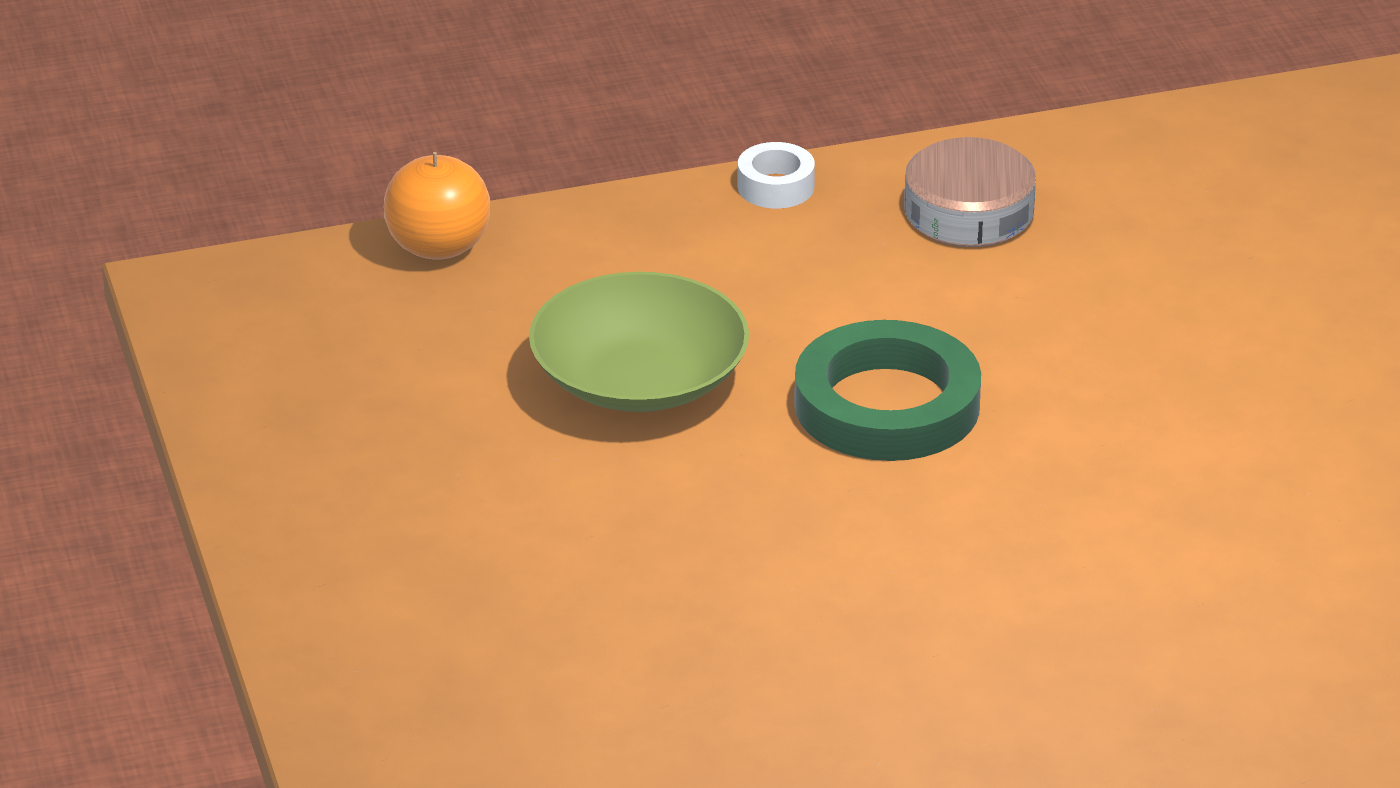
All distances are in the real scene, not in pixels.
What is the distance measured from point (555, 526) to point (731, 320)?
206mm

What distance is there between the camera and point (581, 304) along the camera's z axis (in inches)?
115.16

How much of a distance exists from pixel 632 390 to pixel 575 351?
51 millimetres

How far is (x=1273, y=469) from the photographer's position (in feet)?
9.265

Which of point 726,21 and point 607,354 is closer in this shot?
point 607,354

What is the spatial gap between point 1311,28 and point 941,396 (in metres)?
2.020

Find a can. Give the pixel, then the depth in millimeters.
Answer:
(969,192), 3005 millimeters

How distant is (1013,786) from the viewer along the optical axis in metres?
2.589

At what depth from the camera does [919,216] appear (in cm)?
301.8

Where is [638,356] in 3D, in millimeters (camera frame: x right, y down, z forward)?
(-39, -24, 2912)

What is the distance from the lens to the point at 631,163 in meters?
4.567

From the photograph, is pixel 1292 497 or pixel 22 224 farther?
pixel 22 224

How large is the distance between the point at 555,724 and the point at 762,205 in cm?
53.8

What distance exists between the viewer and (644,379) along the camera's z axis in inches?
113.87

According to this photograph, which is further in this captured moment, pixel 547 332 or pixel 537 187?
pixel 537 187

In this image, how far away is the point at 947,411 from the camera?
283.2 cm

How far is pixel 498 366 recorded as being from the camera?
114.58 inches

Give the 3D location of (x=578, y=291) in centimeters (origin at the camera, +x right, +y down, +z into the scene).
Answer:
(-7.6, -6.5, 292.4)
